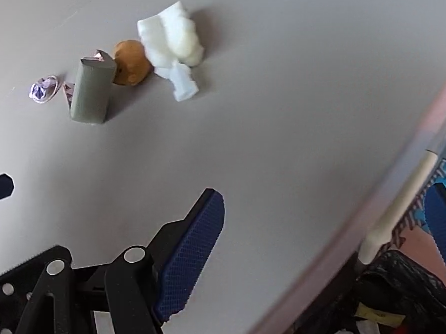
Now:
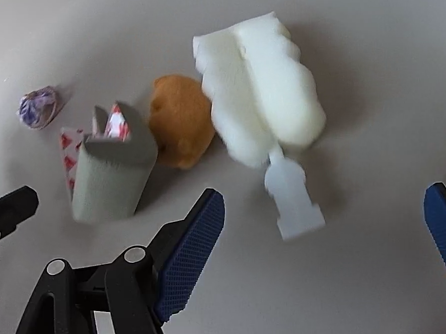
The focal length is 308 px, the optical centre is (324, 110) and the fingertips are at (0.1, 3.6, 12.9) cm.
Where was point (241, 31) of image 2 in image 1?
[162, 13]
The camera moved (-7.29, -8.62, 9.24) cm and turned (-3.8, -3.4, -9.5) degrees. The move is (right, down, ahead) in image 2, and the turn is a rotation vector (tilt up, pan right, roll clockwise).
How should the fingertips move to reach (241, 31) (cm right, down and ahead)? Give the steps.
Match in image 1: (162, 13)
Lens distortion: too large to triangulate
Depth ≈ 15.4 cm
Right of the camera ≈ -4.4 cm
Down from the camera ≈ -4.2 cm
From the fingertips = (right, down, depth) − fingertips = (-4.4, -4.2, 15.4) − (0.1, 3.6, 12.9) = (-4.5, -7.8, 2.5) cm
Between the fingers? no
